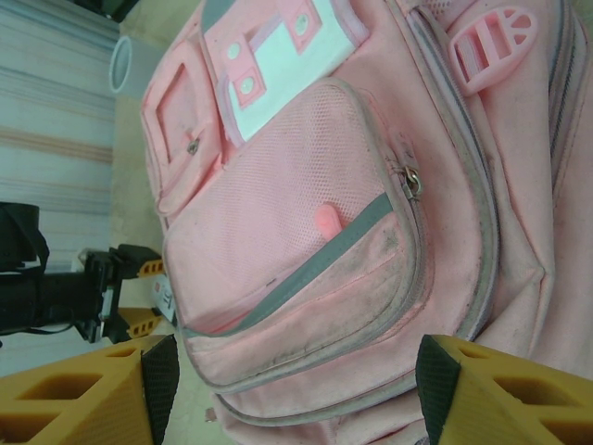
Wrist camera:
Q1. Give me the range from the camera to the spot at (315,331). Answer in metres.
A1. 0.191

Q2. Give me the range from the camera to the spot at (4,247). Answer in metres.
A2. 0.324

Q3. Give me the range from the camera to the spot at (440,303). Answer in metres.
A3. 0.165

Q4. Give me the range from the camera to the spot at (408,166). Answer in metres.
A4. 0.172

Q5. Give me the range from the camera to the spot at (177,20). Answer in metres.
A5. 0.511

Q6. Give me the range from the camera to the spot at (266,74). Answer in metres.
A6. 0.246

